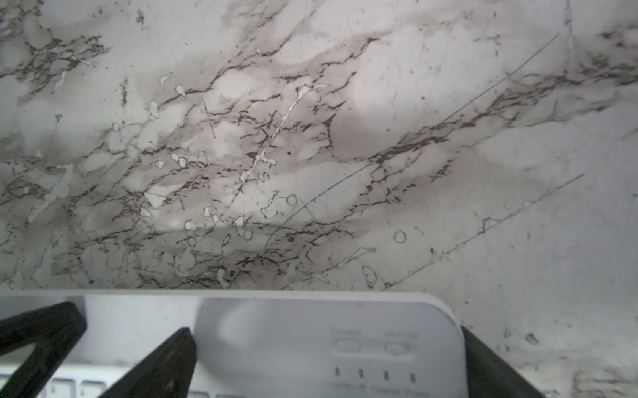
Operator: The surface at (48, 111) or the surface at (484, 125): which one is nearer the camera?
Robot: the surface at (484, 125)
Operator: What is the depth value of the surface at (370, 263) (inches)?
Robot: 4.9 in
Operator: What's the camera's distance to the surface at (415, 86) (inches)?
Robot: 4.7 in
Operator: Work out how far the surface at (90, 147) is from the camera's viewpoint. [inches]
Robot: 6.3 in
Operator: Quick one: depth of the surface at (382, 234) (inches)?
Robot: 4.8 in
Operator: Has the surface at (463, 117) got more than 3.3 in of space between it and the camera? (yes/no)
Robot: yes
